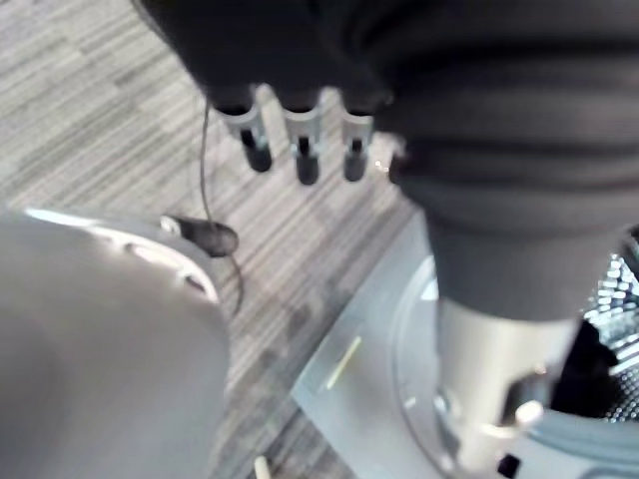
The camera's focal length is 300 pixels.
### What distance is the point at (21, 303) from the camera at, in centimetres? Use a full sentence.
Along the camera's viewing axis, the point at (21, 303) is 13.6 cm out.

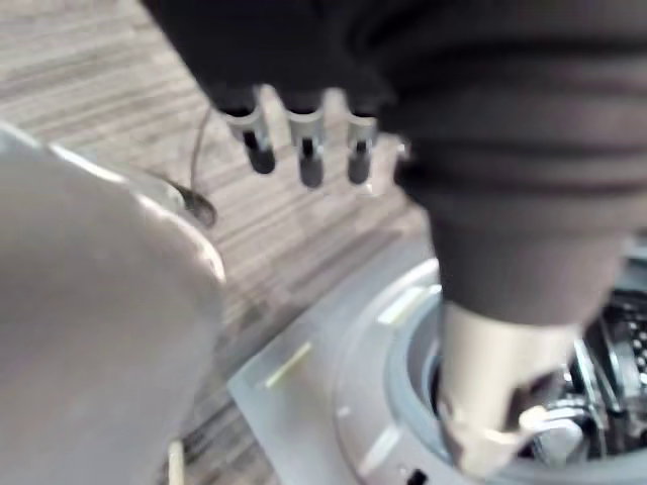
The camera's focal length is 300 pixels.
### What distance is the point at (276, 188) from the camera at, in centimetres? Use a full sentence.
Along the camera's viewing axis, the point at (276, 188) is 63.6 cm out.

